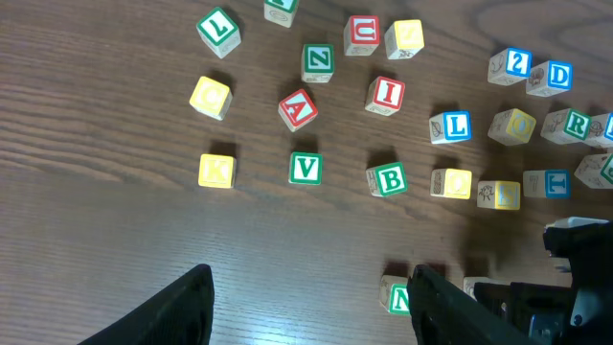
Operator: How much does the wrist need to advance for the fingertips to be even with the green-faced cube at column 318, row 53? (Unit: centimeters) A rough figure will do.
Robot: around 26 centimeters
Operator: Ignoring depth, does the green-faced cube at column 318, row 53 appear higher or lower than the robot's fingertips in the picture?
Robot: higher
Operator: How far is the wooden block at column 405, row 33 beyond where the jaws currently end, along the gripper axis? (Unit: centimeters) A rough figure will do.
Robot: around 28 centimeters
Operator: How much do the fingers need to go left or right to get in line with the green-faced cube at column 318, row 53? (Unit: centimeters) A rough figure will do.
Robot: 1 centimeter to the right
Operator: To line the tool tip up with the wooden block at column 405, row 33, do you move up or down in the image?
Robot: up
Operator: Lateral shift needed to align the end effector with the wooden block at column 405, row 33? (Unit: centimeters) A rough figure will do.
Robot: 10 centimeters to the right
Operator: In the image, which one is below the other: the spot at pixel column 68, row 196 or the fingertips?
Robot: the fingertips
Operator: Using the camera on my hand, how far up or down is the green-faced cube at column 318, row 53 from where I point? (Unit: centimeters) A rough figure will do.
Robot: 4 centimeters up
